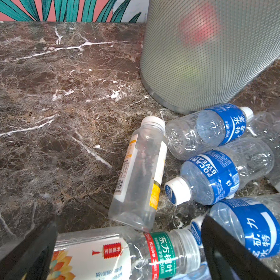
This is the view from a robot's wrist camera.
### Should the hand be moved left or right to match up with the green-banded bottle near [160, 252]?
Right.

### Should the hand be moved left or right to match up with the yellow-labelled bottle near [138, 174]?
Right.

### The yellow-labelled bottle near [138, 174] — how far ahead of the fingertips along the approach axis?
Approx. 96 millimeters.

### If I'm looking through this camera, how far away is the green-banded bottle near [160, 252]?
Approx. 167 millimeters.

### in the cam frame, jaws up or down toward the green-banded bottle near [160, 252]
Down.

